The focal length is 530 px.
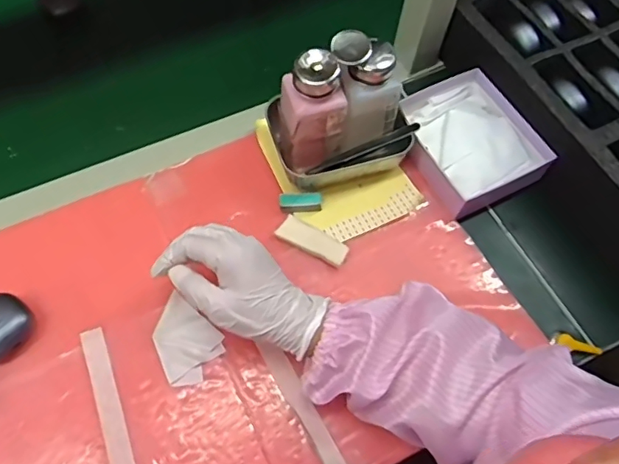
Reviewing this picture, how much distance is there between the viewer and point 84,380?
450 mm

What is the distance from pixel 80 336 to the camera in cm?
46.5

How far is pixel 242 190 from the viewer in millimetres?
544

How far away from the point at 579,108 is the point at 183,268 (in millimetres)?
416

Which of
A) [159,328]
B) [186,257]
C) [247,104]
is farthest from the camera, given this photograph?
[247,104]

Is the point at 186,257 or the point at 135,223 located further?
the point at 135,223

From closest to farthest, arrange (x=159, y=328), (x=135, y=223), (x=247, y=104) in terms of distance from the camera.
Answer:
(x=159, y=328), (x=135, y=223), (x=247, y=104)

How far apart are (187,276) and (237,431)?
0.452ft

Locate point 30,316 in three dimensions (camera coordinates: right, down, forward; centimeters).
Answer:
(-25.0, 7.6, 46.4)

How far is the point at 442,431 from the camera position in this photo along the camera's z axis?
15.60 inches

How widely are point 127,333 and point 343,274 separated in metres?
0.206

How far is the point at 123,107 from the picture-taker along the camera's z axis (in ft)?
1.955

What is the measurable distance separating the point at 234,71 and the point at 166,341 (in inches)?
13.48

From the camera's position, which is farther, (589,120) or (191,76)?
(191,76)

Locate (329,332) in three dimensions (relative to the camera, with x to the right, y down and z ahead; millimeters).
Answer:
(15, 78, 418)

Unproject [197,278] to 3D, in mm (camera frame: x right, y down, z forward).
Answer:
(-89, 36, 417)

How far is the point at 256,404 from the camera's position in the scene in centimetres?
45.2

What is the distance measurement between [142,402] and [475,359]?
27.2 cm

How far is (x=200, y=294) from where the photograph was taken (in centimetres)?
40.7

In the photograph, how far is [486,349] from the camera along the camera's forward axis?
1.363 feet

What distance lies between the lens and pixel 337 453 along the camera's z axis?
0.441 meters

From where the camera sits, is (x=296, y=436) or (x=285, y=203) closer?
(x=296, y=436)

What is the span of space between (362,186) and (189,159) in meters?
0.184
